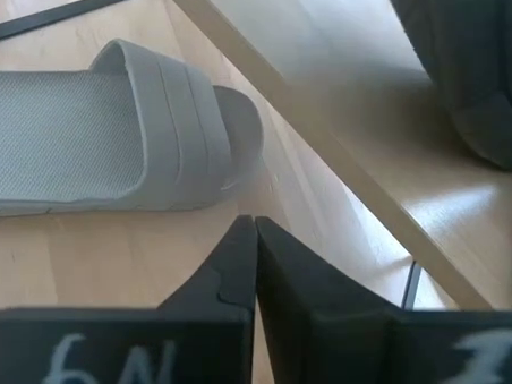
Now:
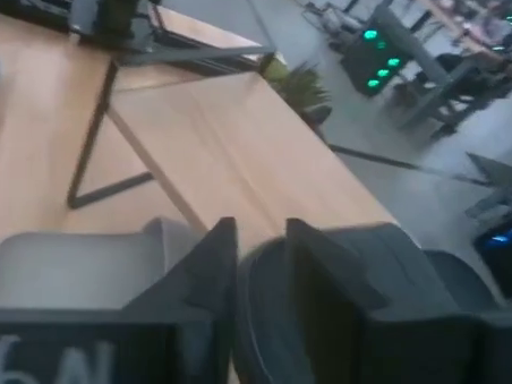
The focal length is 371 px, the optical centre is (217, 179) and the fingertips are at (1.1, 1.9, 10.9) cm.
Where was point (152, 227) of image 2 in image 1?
[106, 59]
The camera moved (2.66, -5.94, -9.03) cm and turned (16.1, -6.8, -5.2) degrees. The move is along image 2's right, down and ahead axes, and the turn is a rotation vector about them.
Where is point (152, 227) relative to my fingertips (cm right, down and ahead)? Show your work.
In image 1: (106, 59)
Lens distortion: small
Corrected for the turn = (106, 59) rotated by (-16.1, 6.8, 5.2) degrees = (163, 162)
Disparity in y = 162 - 227 = -65 px
Pixels from centre = 162 - 179 = -17 px
Depth = (focal length × move down - pixels from centre × move ahead) / disparity = (371 × (-5.94) - (-17) × (-9.03)) / (-65) = (-2203.74 - 153.51) / (-65) = -2357.25 / (-65) = 36.3 cm
Right of the camera = (x - centre x) × depth / focal length = (152 - 217) × 36.3 / 371 = -6.4 cm
Down from the camera = (y - centre y) × depth / focal length = (227 - 179) × 36.3 / 371 = 4.7 cm
From the fingertips = (right, down, depth) - fingertips = (-6.4, 4.7, 36.3) - (1.1, 1.9, 10.9) = (-7.5, 2.8, 25.4) cm
Between the fingers? no
